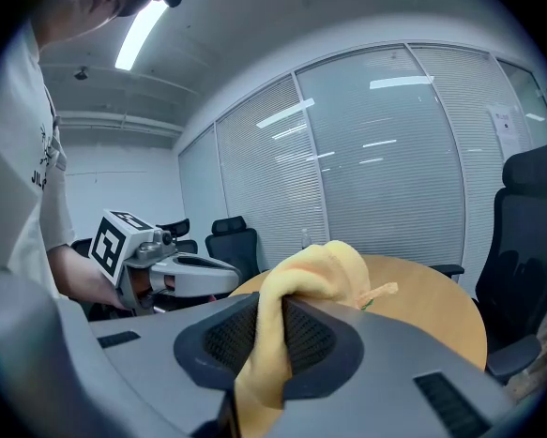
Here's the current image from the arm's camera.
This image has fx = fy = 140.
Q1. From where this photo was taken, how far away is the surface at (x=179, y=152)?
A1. Looks like 211.4 cm.

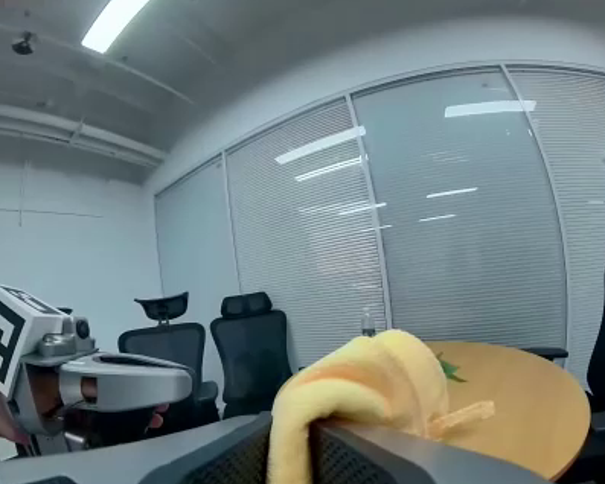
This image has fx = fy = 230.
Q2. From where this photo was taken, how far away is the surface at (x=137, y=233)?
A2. Looks like 228.2 cm.

